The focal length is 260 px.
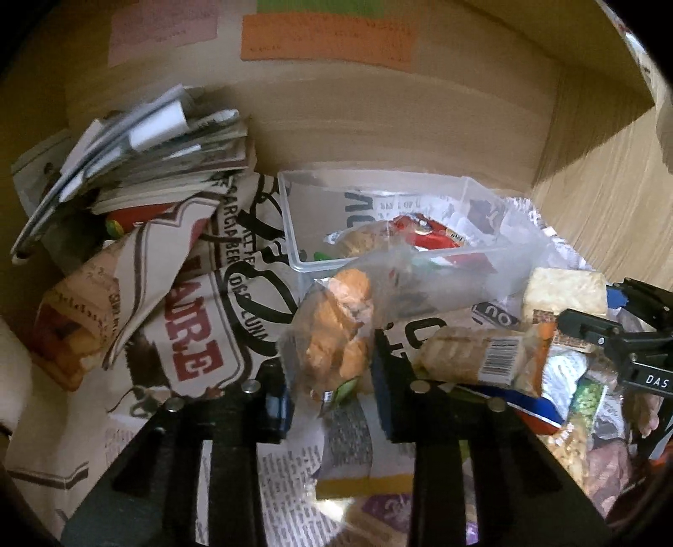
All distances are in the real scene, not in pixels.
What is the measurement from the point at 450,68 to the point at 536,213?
320 mm

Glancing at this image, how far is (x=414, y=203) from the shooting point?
1.143ft

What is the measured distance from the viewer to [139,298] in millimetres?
172

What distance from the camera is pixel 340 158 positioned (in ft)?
1.018

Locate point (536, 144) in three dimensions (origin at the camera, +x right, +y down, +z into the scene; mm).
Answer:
(375, -237, 328)

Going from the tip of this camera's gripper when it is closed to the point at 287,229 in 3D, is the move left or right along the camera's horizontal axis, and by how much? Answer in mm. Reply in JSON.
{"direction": "left", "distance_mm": 32}

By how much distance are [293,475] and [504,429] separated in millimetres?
115

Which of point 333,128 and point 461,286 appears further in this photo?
point 333,128

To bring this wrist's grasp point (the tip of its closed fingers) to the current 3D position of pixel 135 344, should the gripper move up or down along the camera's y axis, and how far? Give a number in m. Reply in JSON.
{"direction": "down", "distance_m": 0.022}

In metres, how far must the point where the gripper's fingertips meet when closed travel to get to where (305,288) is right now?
0.037

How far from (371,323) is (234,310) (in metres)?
0.128

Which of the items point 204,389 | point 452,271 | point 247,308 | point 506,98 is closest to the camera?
point 204,389

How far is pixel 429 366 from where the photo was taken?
15.0 cm

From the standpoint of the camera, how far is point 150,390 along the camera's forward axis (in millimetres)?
131

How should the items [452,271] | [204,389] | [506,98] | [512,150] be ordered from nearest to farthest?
[204,389]
[452,271]
[506,98]
[512,150]

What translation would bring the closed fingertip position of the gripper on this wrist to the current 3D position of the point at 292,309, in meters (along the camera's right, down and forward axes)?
(-0.035, -0.004, 0.078)

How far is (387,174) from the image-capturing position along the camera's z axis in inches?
12.50

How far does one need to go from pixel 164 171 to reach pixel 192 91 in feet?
0.370

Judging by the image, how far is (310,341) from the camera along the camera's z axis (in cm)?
10.8

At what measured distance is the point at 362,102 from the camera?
0.863ft

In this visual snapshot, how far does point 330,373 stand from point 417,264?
0.091 metres

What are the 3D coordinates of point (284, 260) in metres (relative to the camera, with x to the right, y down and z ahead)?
(-0.050, -0.011, 0.249)

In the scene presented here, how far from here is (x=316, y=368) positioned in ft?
0.344

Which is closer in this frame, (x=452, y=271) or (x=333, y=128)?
(x=452, y=271)

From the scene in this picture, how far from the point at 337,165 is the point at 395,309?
0.211 meters

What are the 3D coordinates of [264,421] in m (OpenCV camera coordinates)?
(-0.023, 0.048, 0.071)

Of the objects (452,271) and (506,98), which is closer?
(452,271)
